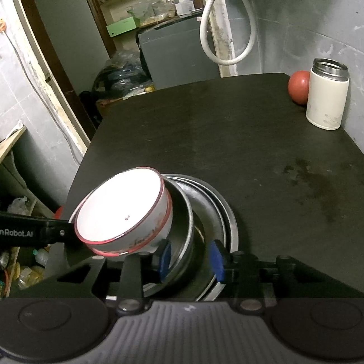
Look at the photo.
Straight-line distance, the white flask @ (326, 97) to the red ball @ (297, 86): 7.5 cm.
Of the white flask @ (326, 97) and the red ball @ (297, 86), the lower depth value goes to the white flask.
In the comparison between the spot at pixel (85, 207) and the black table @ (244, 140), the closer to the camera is the spot at pixel (85, 207).
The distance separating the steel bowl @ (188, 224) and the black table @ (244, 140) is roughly 19.9 cm.
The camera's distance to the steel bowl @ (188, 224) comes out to 14.0 cm.
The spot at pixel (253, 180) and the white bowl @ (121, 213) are 16.6 cm apart.
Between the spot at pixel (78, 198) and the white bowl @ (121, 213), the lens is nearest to the white bowl @ (121, 213).
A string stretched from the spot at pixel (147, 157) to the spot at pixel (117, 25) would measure 177.1 cm.
